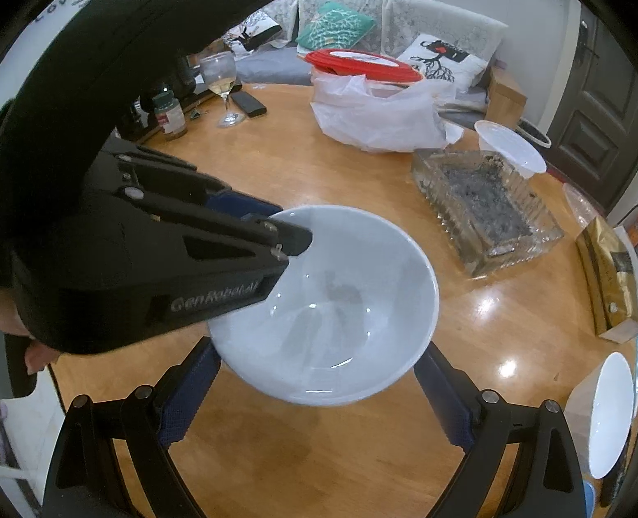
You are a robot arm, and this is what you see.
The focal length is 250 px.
<question>Can you tell how far the spot at pixel (162, 337) is from the camera?</question>
<answer>~0.185 m</answer>
<question>Please estimate how far the spot at pixel (162, 337) lies from the spot at pixel (111, 380).</question>
<answer>~0.078 m</answer>
<question>Please report the distance between the lens and the spot at pixel (210, 365).</question>
<answer>~0.095 m</answer>
<question>What's the distance to the spot at pixel (431, 240) from the camera position?</question>
<answer>~0.234 m</answer>
<question>Is distance camera to the spot at pixel (316, 237) smaller than 0.072 m? (yes/no)</question>
<answer>no</answer>
